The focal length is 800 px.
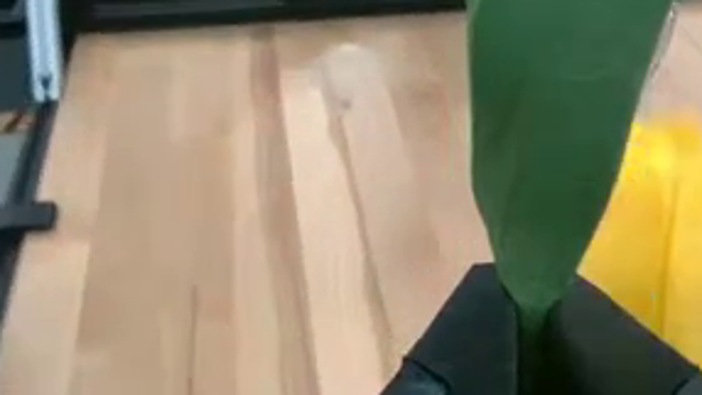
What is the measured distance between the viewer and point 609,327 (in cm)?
8.1

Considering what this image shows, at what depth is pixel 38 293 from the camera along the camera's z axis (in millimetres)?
543

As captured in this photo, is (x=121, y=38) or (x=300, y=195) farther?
(x=121, y=38)

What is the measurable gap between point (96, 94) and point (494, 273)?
2.193 feet

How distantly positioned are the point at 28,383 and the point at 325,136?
0.287 meters

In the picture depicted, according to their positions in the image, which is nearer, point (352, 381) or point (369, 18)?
point (352, 381)

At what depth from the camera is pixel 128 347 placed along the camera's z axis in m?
0.507

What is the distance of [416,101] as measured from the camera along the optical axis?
699mm

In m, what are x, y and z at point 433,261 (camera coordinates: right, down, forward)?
(0.059, 0.044, 0.552)

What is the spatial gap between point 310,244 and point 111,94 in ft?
0.860

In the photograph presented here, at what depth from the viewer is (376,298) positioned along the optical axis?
52.9 centimetres

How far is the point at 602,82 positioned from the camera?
0.077 metres

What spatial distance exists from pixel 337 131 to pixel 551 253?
0.585 metres

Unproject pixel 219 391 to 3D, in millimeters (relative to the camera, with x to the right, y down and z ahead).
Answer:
(-73, 112, 479)

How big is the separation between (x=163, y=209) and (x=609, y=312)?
0.541m

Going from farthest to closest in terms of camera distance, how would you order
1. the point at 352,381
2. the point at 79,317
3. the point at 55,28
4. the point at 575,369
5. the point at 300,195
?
1. the point at 55,28
2. the point at 300,195
3. the point at 79,317
4. the point at 352,381
5. the point at 575,369

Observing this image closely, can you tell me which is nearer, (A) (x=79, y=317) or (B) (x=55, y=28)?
(A) (x=79, y=317)

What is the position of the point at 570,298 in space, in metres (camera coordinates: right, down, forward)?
(0.026, 0.012, 0.090)

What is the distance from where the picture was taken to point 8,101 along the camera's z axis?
2.191 meters

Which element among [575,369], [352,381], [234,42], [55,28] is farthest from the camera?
[234,42]

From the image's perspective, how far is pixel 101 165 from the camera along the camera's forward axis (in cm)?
64.3

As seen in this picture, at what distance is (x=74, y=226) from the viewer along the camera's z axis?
0.591m
